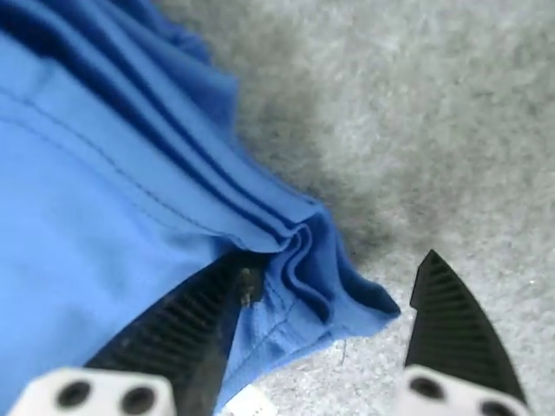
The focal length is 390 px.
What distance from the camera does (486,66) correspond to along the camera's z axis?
0.286 feet

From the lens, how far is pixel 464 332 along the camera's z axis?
0.089 metres

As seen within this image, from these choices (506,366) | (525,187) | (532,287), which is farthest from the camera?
(532,287)

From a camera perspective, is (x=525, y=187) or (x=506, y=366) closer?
(x=506, y=366)

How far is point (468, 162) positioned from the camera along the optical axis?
101 millimetres

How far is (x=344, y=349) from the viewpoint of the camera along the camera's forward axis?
144 millimetres

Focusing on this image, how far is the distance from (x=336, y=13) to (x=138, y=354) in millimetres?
83

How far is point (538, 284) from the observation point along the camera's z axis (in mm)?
127

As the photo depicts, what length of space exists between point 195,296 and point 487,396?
0.067 m

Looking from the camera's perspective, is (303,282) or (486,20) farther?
(303,282)

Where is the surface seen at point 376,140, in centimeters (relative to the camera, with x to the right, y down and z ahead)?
(2.6, -1.5, 9.8)

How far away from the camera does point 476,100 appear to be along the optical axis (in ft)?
0.301

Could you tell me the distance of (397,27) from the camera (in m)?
0.083

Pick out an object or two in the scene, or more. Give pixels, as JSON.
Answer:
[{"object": "folded blue shirt", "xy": [105, 172]}]

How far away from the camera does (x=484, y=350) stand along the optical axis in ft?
0.275

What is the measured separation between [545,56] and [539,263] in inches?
2.60

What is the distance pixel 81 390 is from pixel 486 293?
0.119 metres

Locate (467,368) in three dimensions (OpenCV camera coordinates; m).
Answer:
(0.040, 0.034, 0.081)
